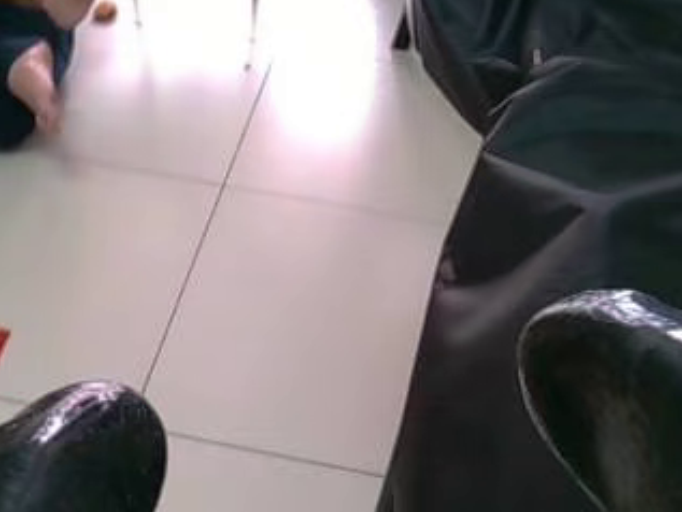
[request] Guess how far pixel column 678, row 396 is from the lens.
A) 5.5 cm
B) 11.2 cm
C) 16.0 cm
D) 7.8 cm
[reply] D) 7.8 cm
[request] Who's closer to the camera, pixel column 177, row 347 or pixel column 31, row 474?
A) pixel column 177, row 347
B) pixel column 31, row 474
[reply] B) pixel column 31, row 474
[request] ok so pixel column 676, row 472 and pixel column 564, row 353, which one is further away from the camera in this shot
A) pixel column 676, row 472
B) pixel column 564, row 353
[reply] B) pixel column 564, row 353
[request] How far is pixel column 648, row 450 from where the picture was taken?
A) 16.3 cm
B) 8.0 cm
C) 1.9 cm
D) 3.9 cm
[reply] B) 8.0 cm
[request] I'd like the distance from the camera to pixel column 59, row 429.
A) 4.0 cm
B) 8.0 cm
[reply] B) 8.0 cm
[request] Roughly how far is pixel column 177, row 347 from pixel column 648, row 450 in the actual scene?
A) 64.6 cm
B) 105.7 cm
[reply] B) 105.7 cm
